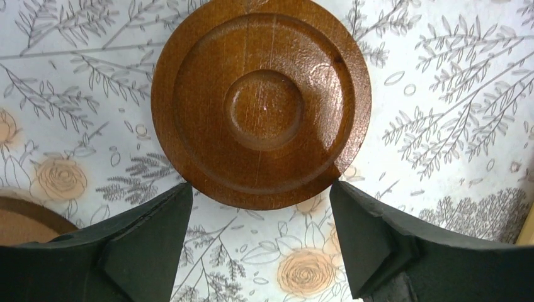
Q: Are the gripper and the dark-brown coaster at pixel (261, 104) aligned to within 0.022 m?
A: No.
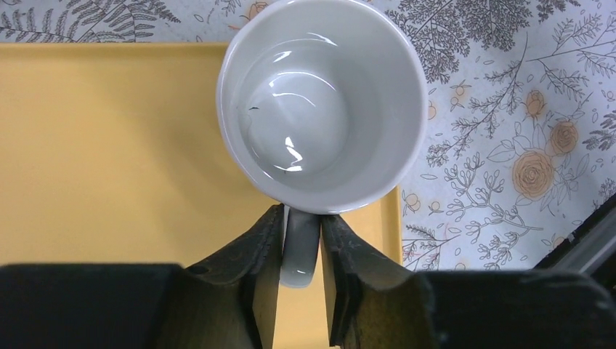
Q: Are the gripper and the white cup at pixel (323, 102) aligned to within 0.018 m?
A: No.
